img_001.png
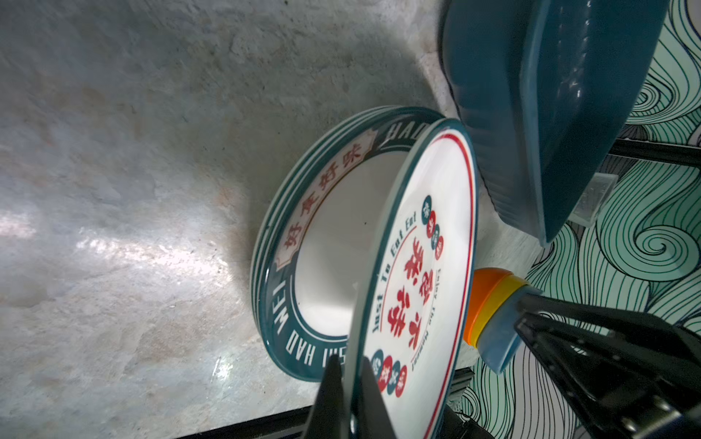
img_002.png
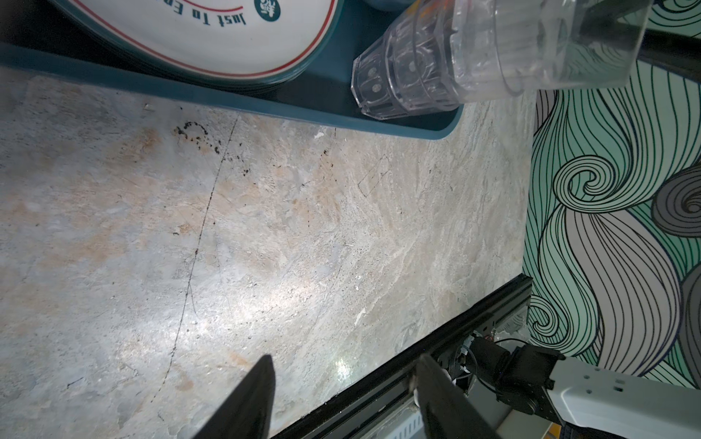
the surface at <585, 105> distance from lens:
51.9 cm.
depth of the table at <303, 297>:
25.9 cm.
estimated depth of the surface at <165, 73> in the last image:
13.9 cm.
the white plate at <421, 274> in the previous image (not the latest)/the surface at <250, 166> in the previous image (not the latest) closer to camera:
The surface at <250, 166> in the previous image (not the latest).
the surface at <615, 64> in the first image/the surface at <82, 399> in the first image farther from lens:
The surface at <615, 64> in the first image.
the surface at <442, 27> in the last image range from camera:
16.2 cm.
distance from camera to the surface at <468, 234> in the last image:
43.4 cm.
